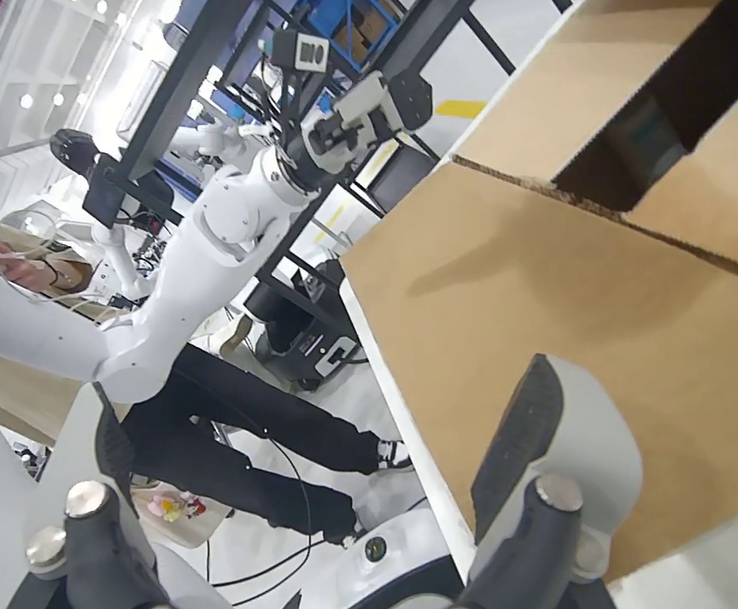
Q: Which is nearer in depth, pixel (723, 327) or pixel (444, 196)?
A: pixel (723, 327)
Q: Quick one: pixel (499, 355) nearer the lens than pixel (498, 202)? Yes or no?
A: yes
Q: Measure how far pixel (723, 327) and pixel (247, 500) are from each other. Answer in cm.
A: 113.9
